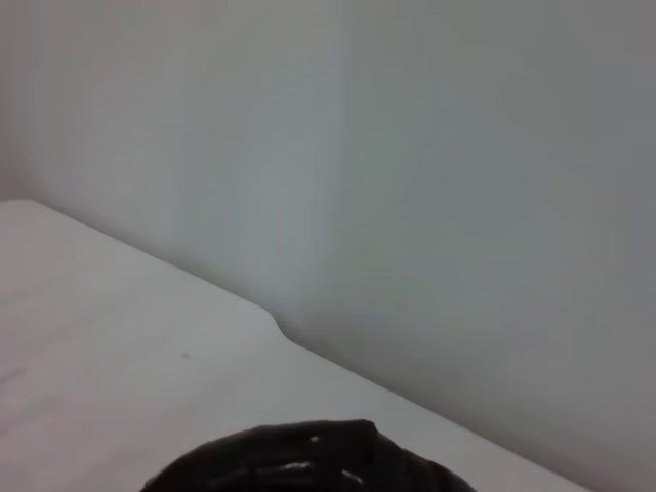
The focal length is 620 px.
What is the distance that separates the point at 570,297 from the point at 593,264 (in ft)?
0.10

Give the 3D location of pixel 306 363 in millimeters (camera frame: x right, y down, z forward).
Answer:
(-23, 94, 503)

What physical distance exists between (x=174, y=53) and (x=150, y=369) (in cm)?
26.2

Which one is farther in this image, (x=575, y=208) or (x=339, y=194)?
(x=339, y=194)

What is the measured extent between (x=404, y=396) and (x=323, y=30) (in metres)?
0.30

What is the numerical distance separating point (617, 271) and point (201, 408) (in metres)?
0.29

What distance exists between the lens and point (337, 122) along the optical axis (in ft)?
1.52

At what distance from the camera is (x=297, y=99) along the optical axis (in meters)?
0.47

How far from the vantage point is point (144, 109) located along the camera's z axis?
57.8 centimetres

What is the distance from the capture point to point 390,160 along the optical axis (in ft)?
1.47

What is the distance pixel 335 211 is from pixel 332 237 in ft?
0.08

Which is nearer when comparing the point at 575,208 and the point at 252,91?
the point at 575,208

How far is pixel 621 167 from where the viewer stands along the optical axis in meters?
0.36

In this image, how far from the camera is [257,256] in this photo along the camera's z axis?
0.57 m

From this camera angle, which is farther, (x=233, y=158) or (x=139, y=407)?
(x=233, y=158)

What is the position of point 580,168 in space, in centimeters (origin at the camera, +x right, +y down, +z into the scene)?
(14.7, -4.7, 37.5)

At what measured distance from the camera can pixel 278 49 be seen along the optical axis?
18.37 inches

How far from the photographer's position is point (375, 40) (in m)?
0.42

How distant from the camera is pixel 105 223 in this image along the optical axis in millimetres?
690

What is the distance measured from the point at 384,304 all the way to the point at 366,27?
212 millimetres

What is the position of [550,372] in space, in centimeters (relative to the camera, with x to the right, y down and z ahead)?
(15.1, 8.8, 43.8)
